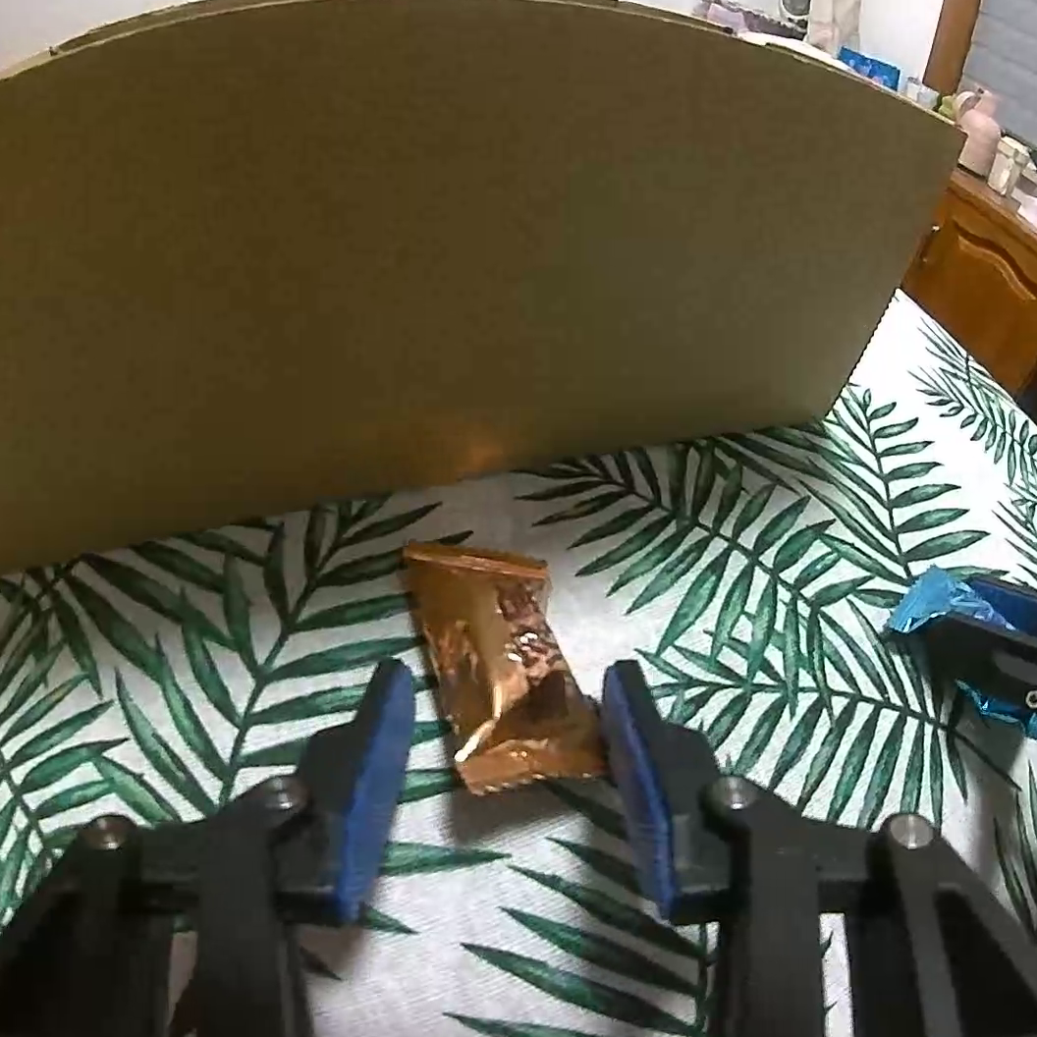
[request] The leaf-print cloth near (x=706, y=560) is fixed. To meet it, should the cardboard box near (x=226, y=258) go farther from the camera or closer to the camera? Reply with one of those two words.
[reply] Farther
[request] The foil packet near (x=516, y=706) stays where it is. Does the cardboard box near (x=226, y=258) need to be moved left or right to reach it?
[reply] Right
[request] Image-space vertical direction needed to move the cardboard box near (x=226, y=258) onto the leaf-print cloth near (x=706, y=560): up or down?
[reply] Down
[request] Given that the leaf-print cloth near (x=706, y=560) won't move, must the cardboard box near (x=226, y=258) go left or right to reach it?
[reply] Right
